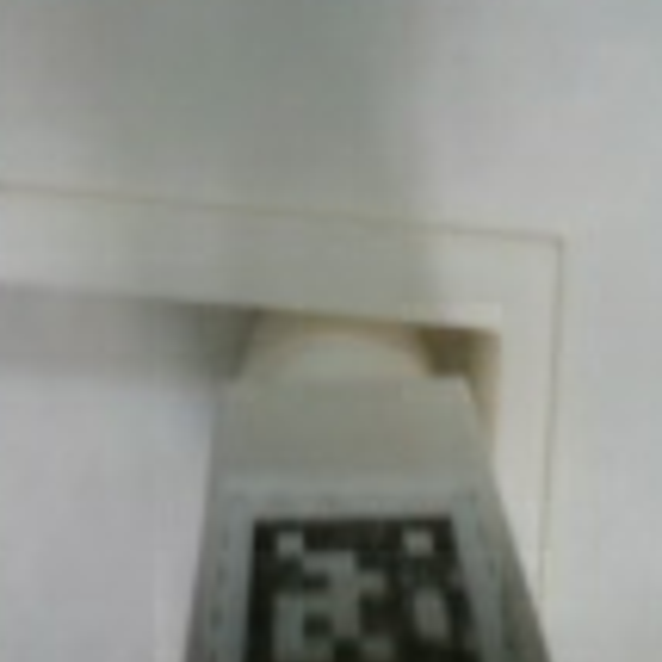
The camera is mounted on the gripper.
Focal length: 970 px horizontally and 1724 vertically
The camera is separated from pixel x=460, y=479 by 0.089 m.
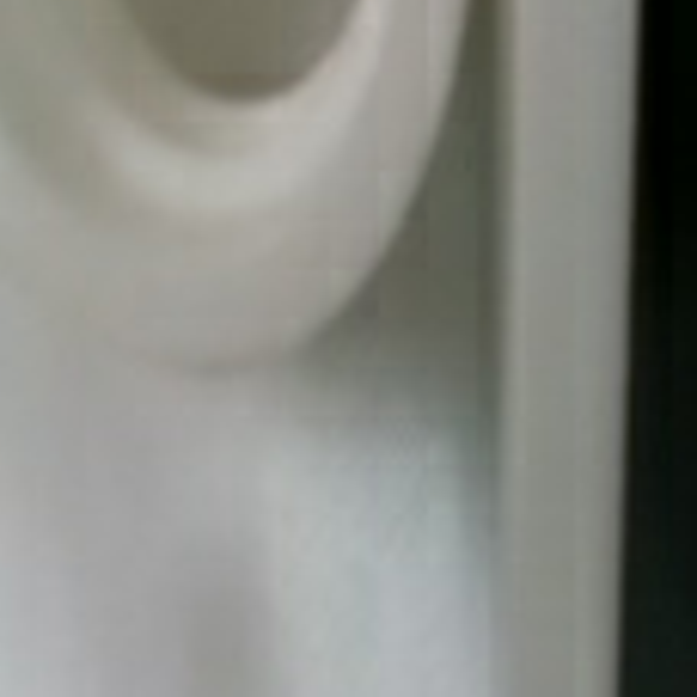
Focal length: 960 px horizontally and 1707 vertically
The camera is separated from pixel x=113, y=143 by 0.078 m.
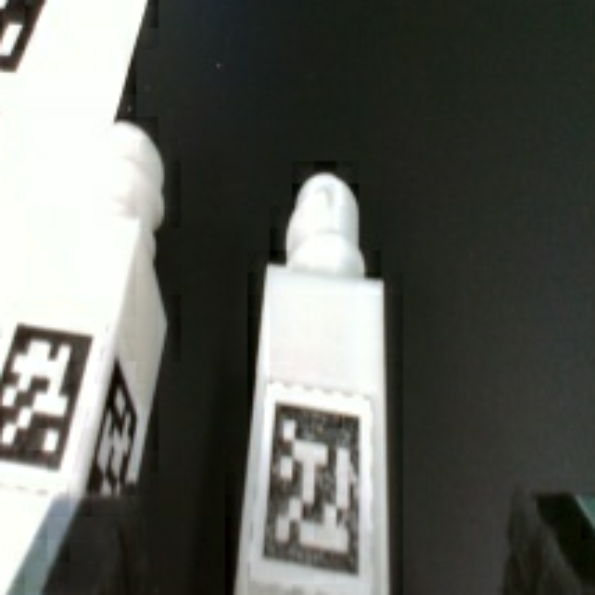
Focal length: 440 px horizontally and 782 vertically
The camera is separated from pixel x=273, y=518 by 0.091 m.
